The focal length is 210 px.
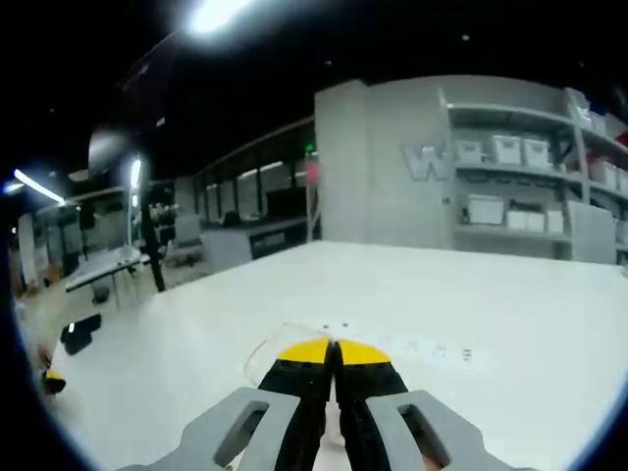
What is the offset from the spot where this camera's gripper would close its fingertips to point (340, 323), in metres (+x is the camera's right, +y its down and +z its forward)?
(0.014, 0.089, 0.227)

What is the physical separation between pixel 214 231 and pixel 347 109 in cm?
243.5

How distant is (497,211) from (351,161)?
6.290 feet

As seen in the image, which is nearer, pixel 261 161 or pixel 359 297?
pixel 359 297

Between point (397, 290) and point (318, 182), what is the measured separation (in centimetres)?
269.4

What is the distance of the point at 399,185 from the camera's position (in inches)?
94.11

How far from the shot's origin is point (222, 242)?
2.252m

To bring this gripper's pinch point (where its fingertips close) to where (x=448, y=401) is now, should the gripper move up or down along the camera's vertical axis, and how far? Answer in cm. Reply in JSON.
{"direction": "down", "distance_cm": 12.4}

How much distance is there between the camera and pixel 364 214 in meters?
2.712

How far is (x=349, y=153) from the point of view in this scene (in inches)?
104.10

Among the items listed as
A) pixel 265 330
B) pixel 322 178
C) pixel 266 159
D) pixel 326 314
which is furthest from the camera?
pixel 266 159

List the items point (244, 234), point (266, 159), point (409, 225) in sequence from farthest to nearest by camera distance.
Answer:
point (266, 159) → point (409, 225) → point (244, 234)

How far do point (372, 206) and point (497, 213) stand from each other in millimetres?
1573

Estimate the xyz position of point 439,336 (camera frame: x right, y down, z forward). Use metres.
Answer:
(0.181, 0.150, 0.277)

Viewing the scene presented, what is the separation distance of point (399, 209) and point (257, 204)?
2779mm

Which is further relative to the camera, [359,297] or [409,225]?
[409,225]

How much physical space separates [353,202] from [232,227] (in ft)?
5.272

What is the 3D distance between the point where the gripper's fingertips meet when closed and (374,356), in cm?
4.3

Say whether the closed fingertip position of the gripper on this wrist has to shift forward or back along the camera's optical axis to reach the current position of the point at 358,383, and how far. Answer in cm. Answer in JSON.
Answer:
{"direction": "back", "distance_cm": 6.2}

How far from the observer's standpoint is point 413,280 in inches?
20.34

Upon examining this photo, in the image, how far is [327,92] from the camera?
2.568 m

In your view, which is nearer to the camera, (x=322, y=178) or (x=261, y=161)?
(x=322, y=178)

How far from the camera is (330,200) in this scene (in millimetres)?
2934

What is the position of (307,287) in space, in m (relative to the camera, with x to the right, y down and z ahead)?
(-0.049, 0.115, 0.523)

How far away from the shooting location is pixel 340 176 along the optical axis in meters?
2.779

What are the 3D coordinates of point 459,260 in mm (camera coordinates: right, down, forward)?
(467, 61, 626)

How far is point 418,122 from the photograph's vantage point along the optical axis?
208.6 centimetres
